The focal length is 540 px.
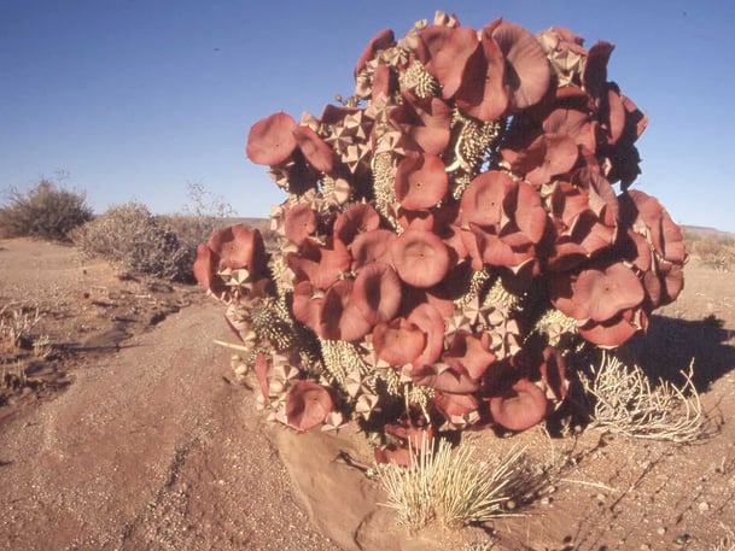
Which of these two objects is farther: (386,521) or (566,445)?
(566,445)

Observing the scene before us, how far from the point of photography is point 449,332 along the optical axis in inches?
96.6

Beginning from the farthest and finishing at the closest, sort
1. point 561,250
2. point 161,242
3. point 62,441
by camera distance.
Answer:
point 161,242 → point 62,441 → point 561,250

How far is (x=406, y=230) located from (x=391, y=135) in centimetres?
44

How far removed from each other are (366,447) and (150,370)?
1788 millimetres

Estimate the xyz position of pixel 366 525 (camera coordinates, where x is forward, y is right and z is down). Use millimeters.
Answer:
(2494, -7, 1144)

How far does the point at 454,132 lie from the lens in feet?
8.60

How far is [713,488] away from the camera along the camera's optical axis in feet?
8.77

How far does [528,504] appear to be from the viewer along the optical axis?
263 cm

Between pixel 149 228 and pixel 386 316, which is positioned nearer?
pixel 386 316

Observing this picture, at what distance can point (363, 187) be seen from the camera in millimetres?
2986

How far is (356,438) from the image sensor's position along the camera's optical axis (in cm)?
323

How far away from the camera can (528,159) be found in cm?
254

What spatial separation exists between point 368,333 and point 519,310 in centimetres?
86

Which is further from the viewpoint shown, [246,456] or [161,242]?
[161,242]

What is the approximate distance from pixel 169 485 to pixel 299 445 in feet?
2.46

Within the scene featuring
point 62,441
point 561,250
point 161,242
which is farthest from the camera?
point 161,242

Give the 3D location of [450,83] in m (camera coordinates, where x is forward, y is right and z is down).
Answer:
(2.43, 0.37, -0.85)

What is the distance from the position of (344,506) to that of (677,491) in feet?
5.27

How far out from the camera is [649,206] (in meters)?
2.82

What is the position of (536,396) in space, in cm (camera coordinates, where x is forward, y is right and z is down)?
(271, 83, 59)

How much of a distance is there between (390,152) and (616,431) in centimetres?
205

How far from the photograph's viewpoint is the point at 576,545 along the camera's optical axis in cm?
234
